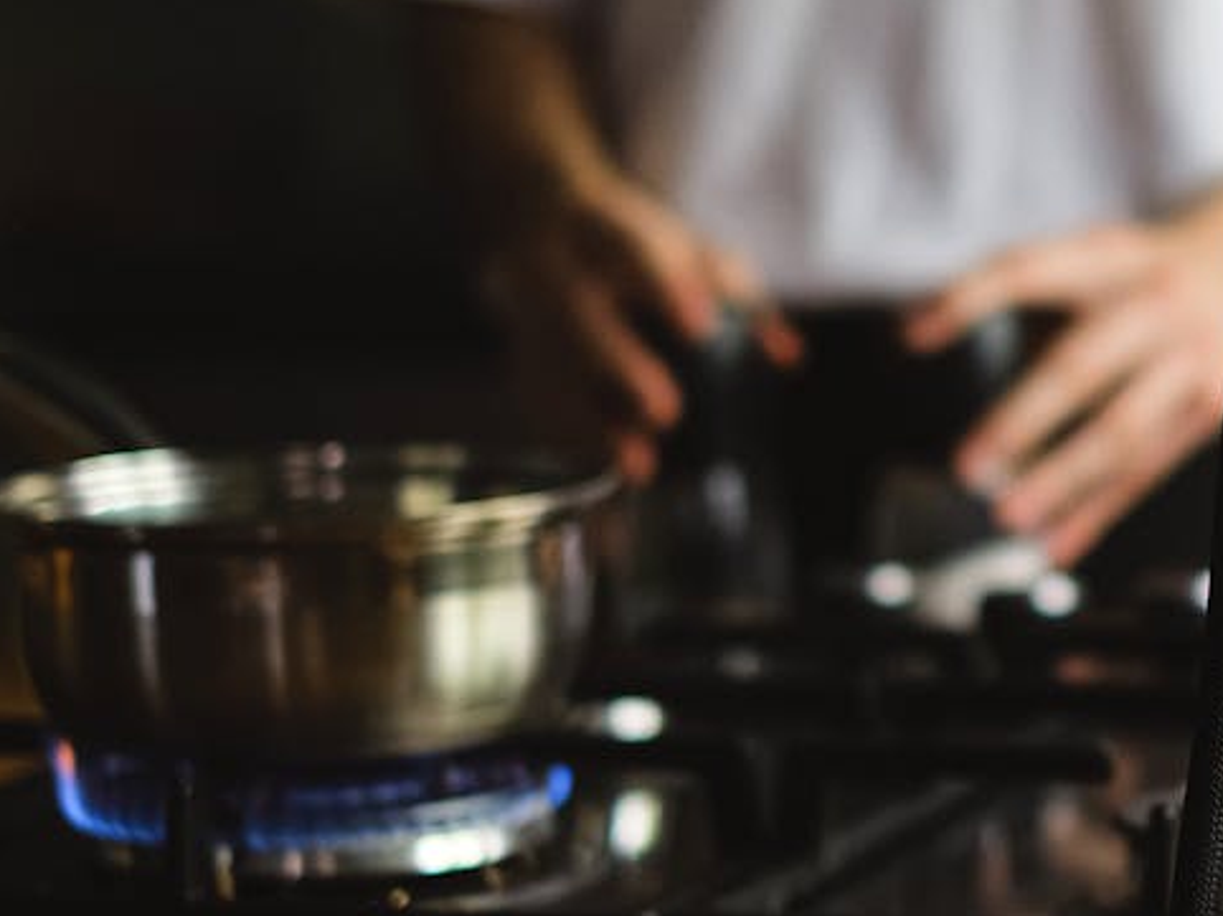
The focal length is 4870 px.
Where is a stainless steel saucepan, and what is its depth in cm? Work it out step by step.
Position in the image: (295, 595)
Opposite edges: (21, 587), (587, 600)
Apparent span = sqrt((587 - 21)^2 + (600 - 587)^2) = 566 px
Physical span ≈ 15.0 cm
Distance = focal length * physical span / apparent span = 4870 * 15.0 / 566 = 129.1 cm
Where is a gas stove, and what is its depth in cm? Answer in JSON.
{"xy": [749, 843], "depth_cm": 132.5}
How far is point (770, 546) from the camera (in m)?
1.900
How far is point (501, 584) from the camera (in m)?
1.304
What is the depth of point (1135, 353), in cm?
183.2
